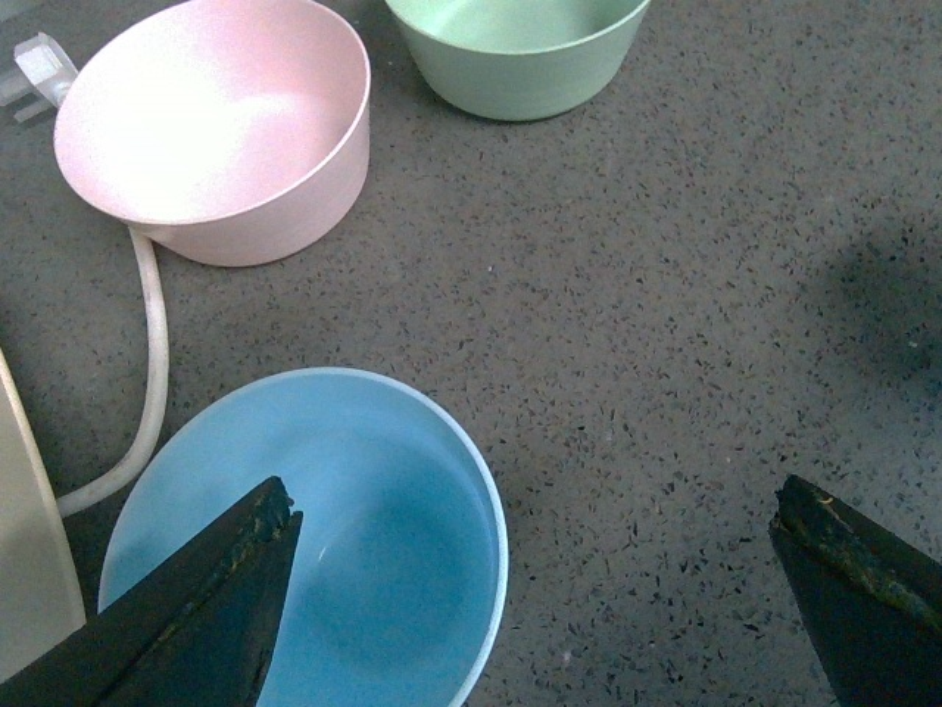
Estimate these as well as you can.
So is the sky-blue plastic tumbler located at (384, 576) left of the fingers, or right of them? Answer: left
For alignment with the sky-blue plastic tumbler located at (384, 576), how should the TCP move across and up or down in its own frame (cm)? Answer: 3.6 to the left and 8.3 down
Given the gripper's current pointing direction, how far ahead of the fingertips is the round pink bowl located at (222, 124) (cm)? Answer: 21.0
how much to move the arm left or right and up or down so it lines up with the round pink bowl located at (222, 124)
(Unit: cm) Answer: 12.2 to the left and 3.0 up
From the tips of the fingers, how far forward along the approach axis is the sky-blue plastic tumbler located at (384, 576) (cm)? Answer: 5.0
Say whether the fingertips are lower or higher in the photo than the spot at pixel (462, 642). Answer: higher
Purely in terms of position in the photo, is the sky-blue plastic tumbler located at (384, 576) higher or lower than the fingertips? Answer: lower
